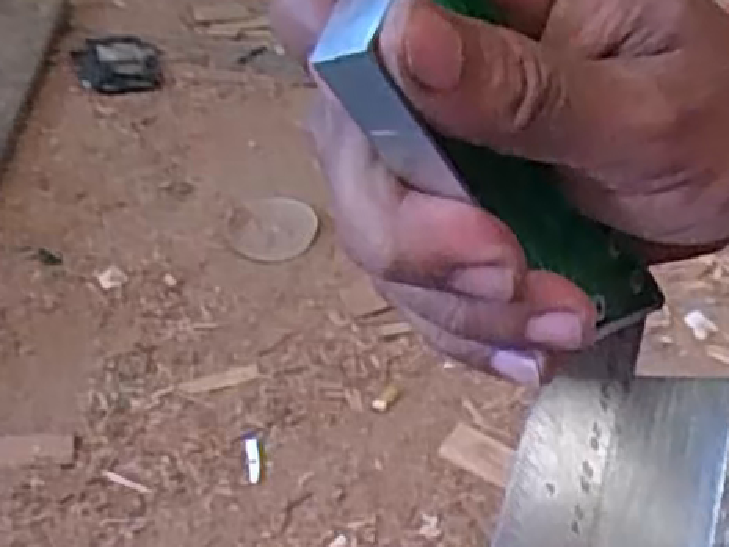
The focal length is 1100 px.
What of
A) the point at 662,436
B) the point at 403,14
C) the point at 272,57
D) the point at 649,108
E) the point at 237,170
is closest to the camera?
the point at 403,14

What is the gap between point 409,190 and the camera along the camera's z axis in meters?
0.198

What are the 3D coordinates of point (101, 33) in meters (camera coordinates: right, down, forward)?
(-0.322, -0.294, 1.342)

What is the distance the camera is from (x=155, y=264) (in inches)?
39.79

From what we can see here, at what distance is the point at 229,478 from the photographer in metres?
0.825

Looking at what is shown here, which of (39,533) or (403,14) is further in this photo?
(39,533)

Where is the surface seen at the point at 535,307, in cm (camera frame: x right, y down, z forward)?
(3.2, 0.6, 20.6)

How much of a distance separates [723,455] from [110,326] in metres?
0.764

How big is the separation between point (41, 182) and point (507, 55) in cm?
98.7

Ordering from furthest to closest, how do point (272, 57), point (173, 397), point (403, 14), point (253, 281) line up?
point (272, 57), point (253, 281), point (173, 397), point (403, 14)

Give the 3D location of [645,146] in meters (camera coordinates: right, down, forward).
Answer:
(0.052, -0.023, 0.199)

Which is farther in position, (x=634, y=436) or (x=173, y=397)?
(x=173, y=397)

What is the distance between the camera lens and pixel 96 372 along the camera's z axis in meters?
0.902

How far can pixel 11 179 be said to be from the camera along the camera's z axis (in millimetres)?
1111

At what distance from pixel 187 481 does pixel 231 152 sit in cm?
45.6

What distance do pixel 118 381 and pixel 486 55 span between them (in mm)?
754

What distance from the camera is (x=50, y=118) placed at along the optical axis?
3.956ft

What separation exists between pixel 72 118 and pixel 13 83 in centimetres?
8.4

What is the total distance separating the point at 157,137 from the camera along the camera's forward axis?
118.0 centimetres

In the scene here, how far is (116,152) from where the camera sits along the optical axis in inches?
45.68

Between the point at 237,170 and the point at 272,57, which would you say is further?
the point at 272,57

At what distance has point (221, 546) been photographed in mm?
777

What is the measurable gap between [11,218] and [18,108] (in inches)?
7.74
